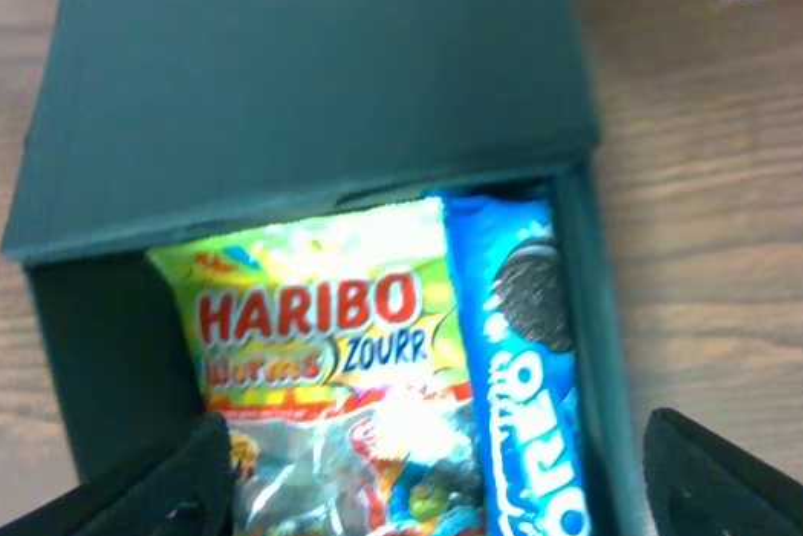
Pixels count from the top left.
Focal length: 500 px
Is the pointing axis of your fingers within 5 centimetres of the blue packet @ 517,337? Write 1 for yes and 0 for no.

1

How far forward until the jaws are level with the blue packet @ 517,337?

about 8.0 centimetres

